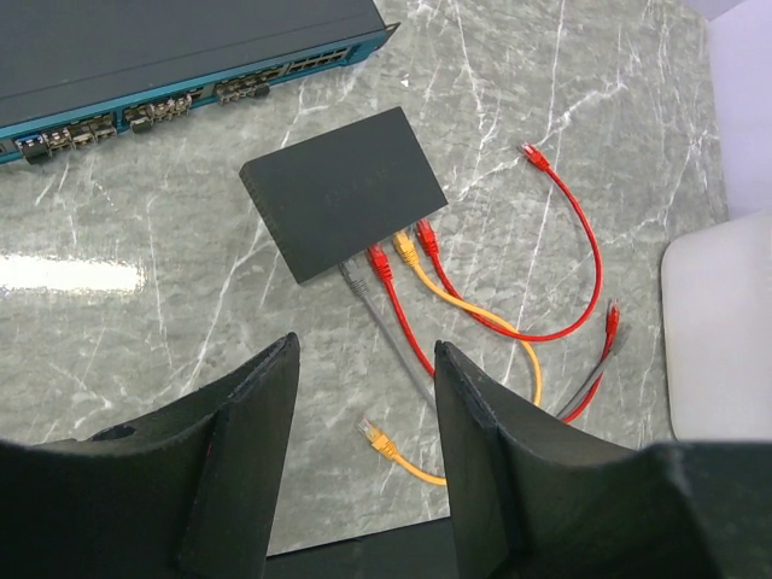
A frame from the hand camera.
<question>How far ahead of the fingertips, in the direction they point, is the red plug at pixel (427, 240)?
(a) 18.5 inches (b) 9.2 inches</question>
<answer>b</answer>
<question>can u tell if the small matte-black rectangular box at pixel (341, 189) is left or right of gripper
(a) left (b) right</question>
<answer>a</answer>
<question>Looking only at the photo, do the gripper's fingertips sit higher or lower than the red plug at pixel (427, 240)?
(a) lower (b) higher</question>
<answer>a</answer>
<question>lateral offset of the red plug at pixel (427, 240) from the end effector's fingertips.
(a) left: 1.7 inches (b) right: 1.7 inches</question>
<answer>b</answer>
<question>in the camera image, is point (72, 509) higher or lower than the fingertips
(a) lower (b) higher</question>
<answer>a</answer>
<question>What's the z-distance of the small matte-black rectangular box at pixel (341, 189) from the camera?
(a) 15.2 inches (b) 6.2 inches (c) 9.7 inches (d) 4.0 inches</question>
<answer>a</answer>
